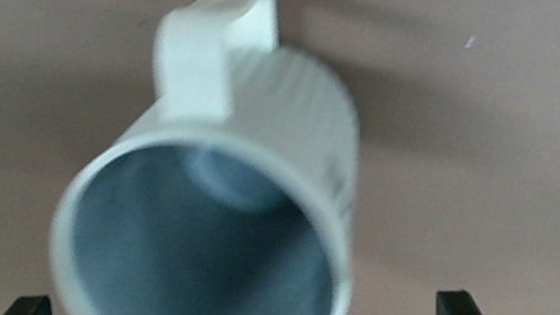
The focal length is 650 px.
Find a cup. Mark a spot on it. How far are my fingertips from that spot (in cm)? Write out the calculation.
Where the fingertips would meet: at (247, 302), depth ≈ 16.4 cm
Cup: at (202, 234), depth ≈ 24.7 cm
Ahead = object depth - fingertip depth = 24.7 - 16.4 = 8.3 cm
Right of the fingertips ≈ -2.2 cm
Down from the fingertips ≈ 0.5 cm
Total distance = √(ahead² + right² + down²) = √(8.3² + (-2.2)² + 0.5²) = 8.6 cm
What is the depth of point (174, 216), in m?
0.24
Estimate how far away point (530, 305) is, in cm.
27.4
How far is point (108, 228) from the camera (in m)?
0.20
